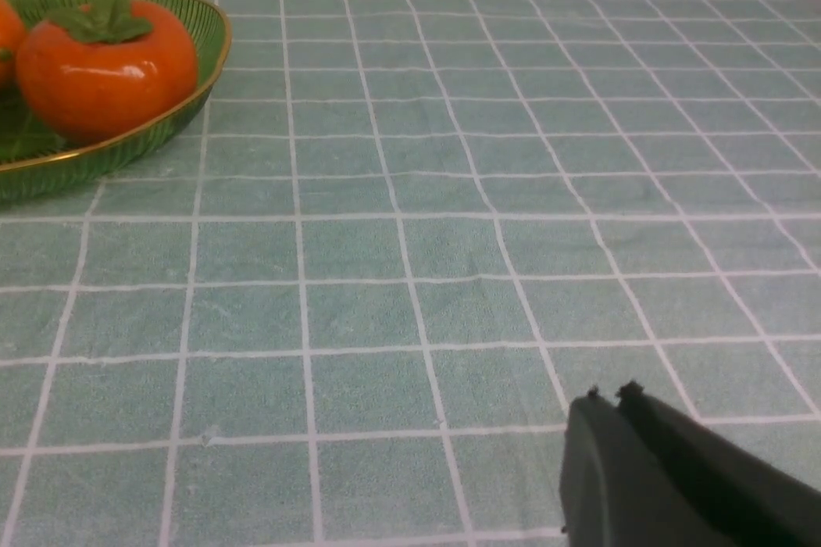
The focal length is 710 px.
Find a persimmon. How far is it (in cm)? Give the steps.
Position in the image: (107, 63)
Edges: (23, 98), (187, 32)
Apparent size = sqrt((187 - 23)^2 + (98 - 32)^2) = 177 px
Real size: about 8.6 cm
Distance = focal length * real size / apparent size = 710 * 8.6 / 177 = 34.5 cm
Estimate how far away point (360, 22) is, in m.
0.508
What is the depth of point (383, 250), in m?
0.317
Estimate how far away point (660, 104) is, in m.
0.431
